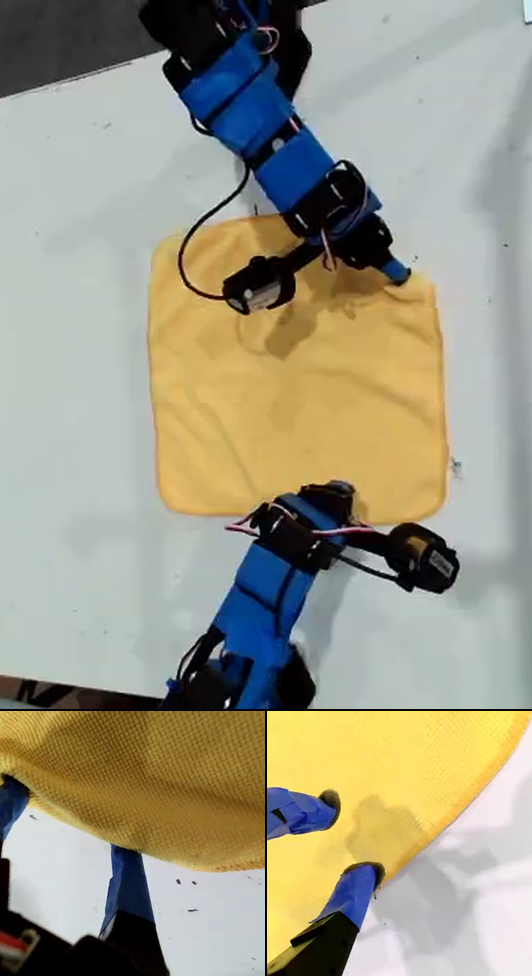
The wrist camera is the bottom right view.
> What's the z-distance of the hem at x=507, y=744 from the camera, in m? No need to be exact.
0.14 m
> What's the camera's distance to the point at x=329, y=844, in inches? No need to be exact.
8 in
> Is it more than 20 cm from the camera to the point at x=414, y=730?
no
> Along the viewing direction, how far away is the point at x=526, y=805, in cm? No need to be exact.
15 cm
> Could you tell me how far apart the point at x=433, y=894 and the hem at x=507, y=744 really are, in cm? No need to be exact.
9 cm
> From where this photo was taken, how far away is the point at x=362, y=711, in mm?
164 mm
